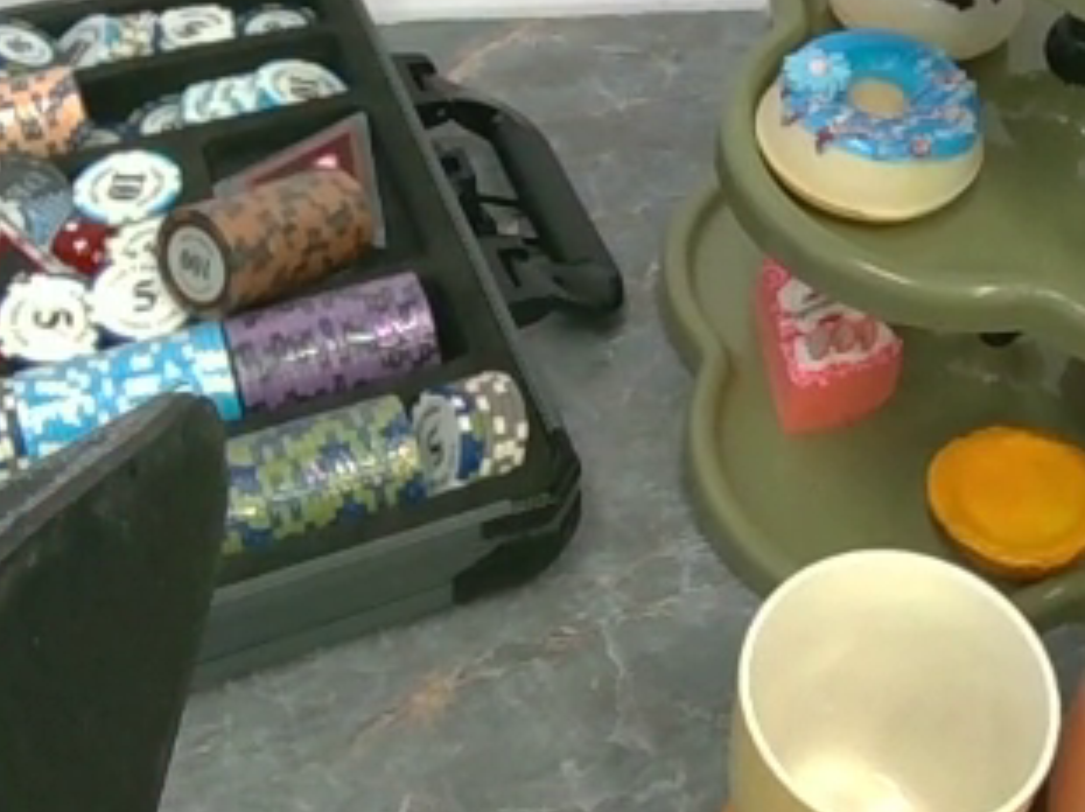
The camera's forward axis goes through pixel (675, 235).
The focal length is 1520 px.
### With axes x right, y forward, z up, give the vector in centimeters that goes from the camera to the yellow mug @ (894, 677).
(6.1, 42.3, -12.3)

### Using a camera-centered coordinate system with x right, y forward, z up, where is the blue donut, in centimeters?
(7.7, 45.2, 3.2)

